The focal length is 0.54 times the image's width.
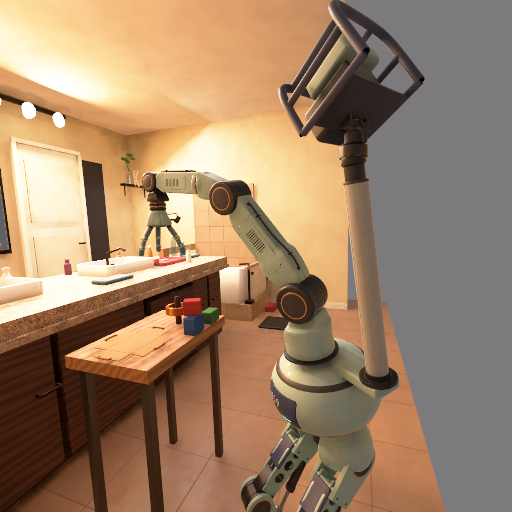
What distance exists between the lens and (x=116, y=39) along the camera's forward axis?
2402mm

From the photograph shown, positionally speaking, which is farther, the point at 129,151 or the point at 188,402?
the point at 129,151

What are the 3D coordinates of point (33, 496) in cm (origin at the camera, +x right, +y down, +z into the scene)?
(-108.5, 117.2, 140.6)

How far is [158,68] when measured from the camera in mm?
2874

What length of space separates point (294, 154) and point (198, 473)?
12.274ft

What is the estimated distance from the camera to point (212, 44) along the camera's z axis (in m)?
2.510

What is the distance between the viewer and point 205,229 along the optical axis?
15.361 ft

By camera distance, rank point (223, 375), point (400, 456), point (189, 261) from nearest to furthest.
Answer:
point (400, 456), point (223, 375), point (189, 261)

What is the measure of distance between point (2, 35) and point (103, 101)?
1.313 m

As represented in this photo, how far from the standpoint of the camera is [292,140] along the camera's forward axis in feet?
13.356

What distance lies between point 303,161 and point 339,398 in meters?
3.742

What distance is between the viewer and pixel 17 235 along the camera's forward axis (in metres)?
3.458

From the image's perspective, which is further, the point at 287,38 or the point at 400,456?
the point at 287,38

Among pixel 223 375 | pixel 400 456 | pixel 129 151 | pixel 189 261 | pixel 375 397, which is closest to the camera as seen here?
pixel 375 397

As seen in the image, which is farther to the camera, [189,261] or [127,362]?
[189,261]

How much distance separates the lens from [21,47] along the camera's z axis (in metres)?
2.470

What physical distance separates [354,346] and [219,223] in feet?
12.673

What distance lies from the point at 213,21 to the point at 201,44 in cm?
32.1

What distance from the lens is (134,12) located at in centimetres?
210.1

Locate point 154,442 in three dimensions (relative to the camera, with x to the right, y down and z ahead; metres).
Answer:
(-0.379, 0.696, 1.077)

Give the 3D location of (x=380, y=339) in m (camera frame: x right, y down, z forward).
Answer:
(0.286, 0.192, 0.663)

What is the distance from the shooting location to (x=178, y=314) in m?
1.385

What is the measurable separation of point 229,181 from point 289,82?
2.994m
